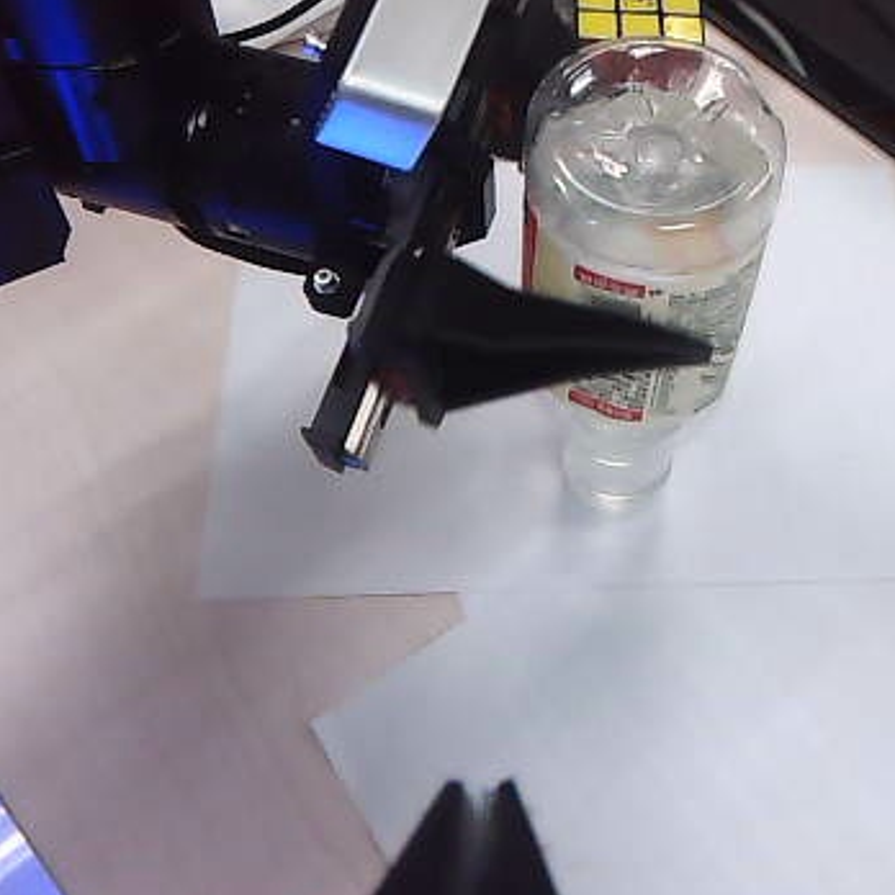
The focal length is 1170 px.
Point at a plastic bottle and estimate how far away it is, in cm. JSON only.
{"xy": [654, 142], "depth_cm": 29.0}
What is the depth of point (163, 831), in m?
0.37
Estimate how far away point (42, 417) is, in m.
0.45
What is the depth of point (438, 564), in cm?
43.1
